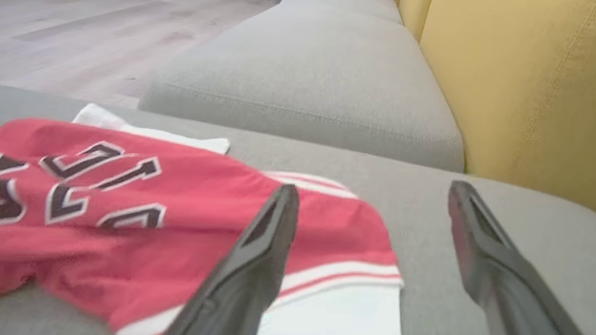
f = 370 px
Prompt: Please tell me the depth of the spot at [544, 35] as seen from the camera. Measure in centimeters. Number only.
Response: 48.3

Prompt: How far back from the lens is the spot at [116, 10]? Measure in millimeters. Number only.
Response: 2310

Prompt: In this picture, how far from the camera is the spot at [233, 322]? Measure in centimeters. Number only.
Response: 7.2

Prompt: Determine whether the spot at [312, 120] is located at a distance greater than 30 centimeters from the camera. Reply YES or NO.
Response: YES.

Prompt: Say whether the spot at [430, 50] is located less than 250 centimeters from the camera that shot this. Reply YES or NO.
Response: YES.

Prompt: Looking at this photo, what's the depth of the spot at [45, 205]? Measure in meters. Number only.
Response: 0.228

